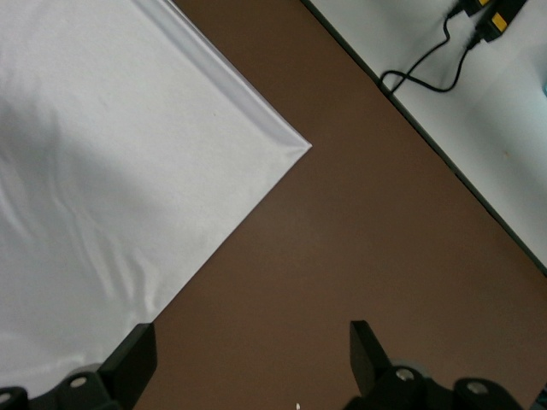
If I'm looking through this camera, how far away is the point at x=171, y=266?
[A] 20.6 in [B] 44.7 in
[A]
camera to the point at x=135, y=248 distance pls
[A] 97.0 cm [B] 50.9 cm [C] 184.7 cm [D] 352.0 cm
[B]
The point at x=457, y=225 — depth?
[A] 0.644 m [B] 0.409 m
[A]
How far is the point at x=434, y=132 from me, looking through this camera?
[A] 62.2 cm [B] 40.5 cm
[A]
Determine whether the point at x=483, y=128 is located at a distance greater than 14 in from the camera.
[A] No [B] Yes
[B]
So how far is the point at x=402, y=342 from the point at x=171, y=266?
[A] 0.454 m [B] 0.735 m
[A]
